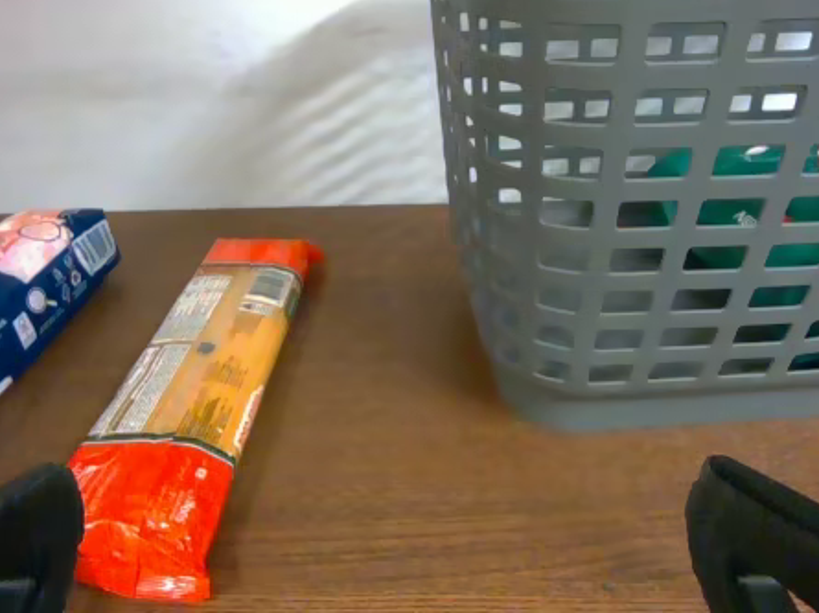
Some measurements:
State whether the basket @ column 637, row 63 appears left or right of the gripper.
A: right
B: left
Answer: A
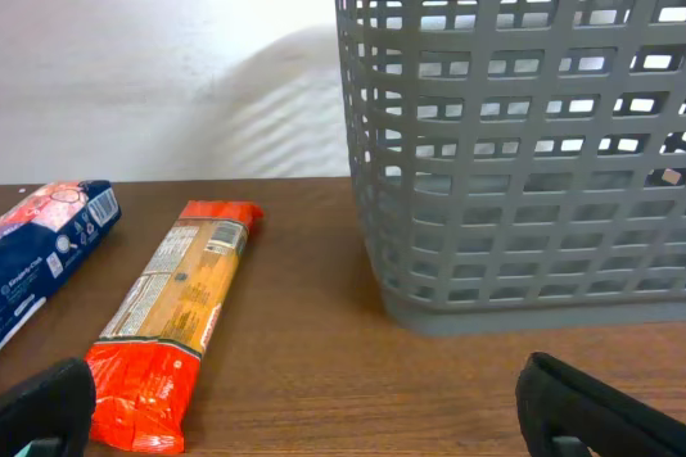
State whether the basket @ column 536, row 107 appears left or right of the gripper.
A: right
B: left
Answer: A
